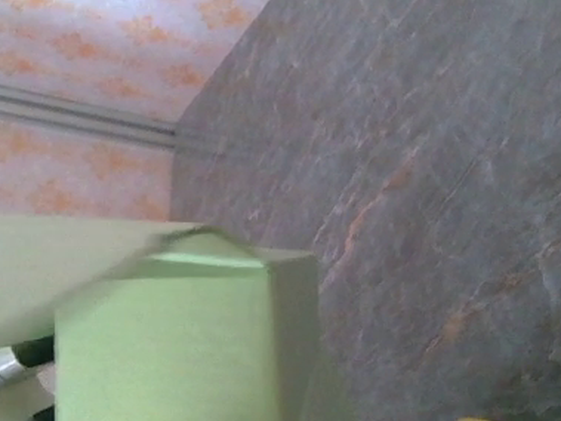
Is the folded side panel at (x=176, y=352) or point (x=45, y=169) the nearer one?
folded side panel at (x=176, y=352)
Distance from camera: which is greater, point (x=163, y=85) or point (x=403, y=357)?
point (x=163, y=85)
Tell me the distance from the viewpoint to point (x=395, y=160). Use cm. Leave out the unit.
35.3
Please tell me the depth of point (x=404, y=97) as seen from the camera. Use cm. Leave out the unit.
35.3
